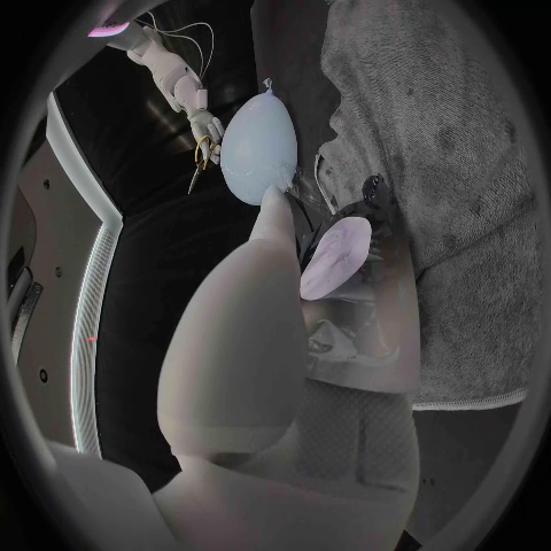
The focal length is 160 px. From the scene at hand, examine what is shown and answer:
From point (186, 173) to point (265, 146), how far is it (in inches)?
51.09

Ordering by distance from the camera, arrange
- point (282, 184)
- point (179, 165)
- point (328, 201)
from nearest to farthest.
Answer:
point (328, 201) < point (282, 184) < point (179, 165)

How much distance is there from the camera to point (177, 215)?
1.034 meters

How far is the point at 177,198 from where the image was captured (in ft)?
3.620

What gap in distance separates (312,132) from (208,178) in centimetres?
118.0

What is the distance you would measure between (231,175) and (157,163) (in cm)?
132.9

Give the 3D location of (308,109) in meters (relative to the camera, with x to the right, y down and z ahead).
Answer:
(0.054, -0.237, 0.212)

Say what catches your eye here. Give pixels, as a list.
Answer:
- packet (350, 346)

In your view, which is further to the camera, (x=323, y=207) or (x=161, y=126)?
(x=161, y=126)

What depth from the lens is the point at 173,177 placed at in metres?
1.119

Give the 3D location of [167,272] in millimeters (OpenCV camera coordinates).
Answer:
(-728, -23, 873)

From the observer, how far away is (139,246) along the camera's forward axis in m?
0.992

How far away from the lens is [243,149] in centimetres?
25.9

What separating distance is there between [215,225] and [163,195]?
0.739m

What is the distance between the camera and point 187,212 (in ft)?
3.356

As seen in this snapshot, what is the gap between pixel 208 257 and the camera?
34.21 inches

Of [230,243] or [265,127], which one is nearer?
[265,127]

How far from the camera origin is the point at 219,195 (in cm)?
103.6
